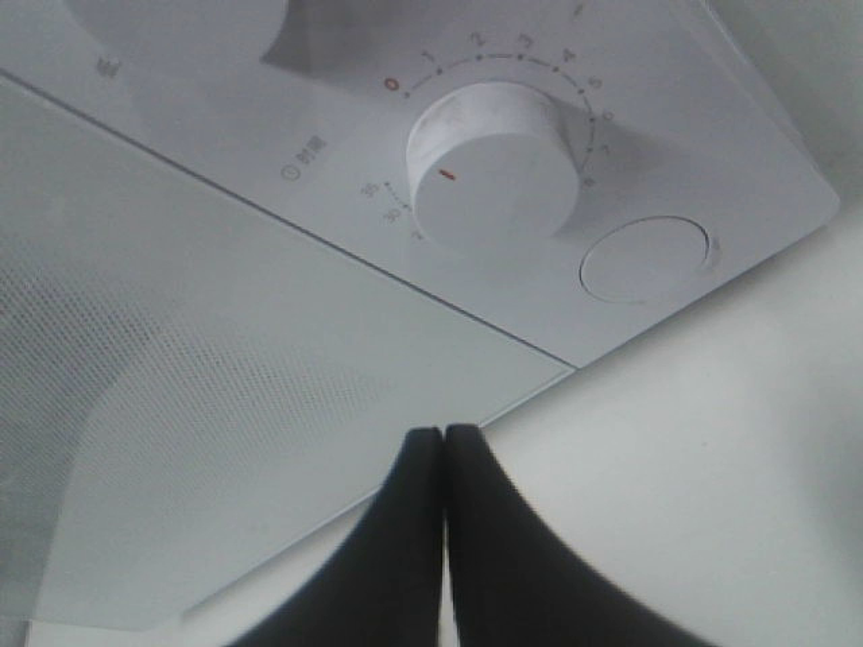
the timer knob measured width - 3.4 cm
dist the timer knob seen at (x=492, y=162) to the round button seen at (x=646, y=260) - 7.2 cm
